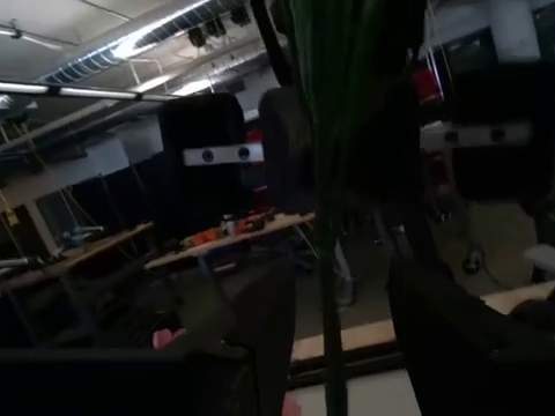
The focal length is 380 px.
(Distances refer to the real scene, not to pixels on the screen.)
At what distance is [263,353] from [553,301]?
721 mm

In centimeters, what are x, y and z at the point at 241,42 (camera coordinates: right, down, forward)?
(-43.6, -203.9, 467.2)

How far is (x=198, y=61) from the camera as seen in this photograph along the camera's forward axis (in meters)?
4.84

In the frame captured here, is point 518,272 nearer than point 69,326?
Yes

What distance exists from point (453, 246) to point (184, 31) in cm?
350.6

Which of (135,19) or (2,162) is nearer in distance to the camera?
(135,19)

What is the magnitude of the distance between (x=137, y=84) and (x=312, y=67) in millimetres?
5162

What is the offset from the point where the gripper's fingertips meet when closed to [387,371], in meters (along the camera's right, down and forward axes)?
(0.190, 0.293, 0.585)

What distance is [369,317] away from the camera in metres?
2.51

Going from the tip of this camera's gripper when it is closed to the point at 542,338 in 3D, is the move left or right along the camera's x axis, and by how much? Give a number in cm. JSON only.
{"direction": "right", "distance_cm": 2.3}

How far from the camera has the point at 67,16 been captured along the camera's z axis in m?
3.67

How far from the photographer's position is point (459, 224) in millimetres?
3126

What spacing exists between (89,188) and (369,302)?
12.096 feet

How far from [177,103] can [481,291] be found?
2.62m

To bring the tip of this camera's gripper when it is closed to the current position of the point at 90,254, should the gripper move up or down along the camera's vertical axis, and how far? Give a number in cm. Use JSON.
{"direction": "down", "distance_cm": 39.4}

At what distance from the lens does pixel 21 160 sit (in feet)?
16.50

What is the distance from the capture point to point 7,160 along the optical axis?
16.417ft

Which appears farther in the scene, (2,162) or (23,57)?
(2,162)

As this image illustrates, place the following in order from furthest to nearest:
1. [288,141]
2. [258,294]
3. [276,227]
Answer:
[276,227], [288,141], [258,294]

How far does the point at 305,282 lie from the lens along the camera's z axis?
3.53 meters

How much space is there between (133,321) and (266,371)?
9.519 ft

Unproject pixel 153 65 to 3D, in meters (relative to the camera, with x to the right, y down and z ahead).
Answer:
(-1.528, -1.774, 4.824)

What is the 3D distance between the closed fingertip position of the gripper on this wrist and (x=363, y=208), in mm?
46

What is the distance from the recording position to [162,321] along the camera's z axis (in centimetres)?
250.1

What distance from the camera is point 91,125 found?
496.3 centimetres

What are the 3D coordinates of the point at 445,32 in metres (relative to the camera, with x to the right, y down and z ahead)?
(2.079, -2.169, 4.432)

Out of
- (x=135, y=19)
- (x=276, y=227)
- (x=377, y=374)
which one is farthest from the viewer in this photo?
(x=135, y=19)
